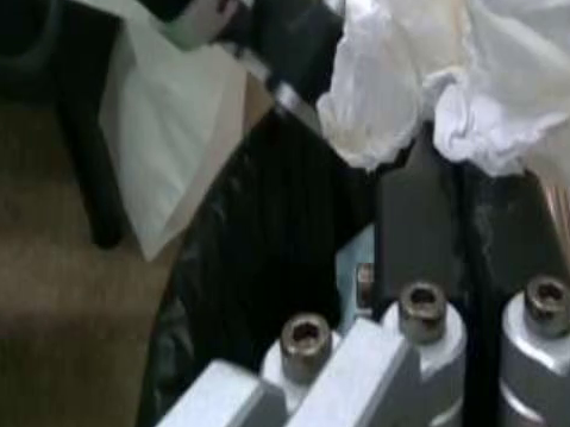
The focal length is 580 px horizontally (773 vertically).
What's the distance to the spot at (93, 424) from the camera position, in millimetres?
557
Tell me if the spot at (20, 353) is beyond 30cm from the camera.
Yes.
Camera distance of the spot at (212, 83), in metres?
0.445
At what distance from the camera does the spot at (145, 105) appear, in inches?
18.5
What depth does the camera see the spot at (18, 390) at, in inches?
22.4
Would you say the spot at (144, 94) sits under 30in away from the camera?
Yes.
